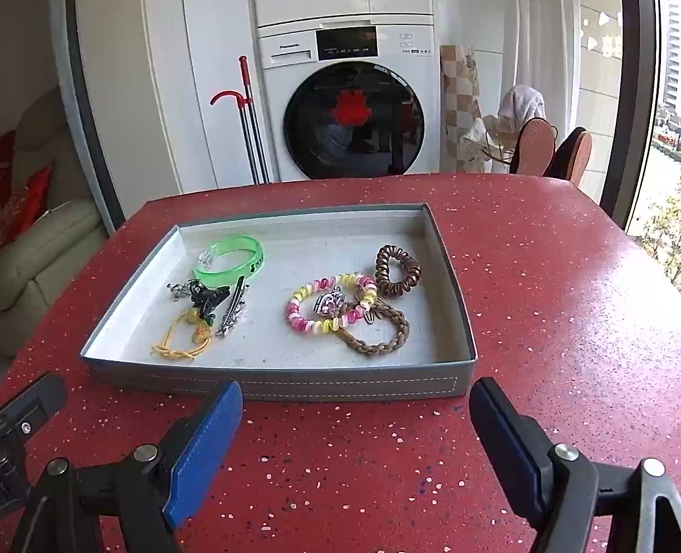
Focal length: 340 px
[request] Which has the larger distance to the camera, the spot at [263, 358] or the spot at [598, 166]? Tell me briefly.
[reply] The spot at [598, 166] lies farther out.
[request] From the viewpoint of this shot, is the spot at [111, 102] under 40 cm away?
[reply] no
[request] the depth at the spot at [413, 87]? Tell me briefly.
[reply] 103.7 cm, roughly.
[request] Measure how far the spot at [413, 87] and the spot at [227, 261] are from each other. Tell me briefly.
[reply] It comes to 100.5 cm.
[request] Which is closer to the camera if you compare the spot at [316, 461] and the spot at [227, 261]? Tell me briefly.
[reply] Going with the spot at [316, 461].
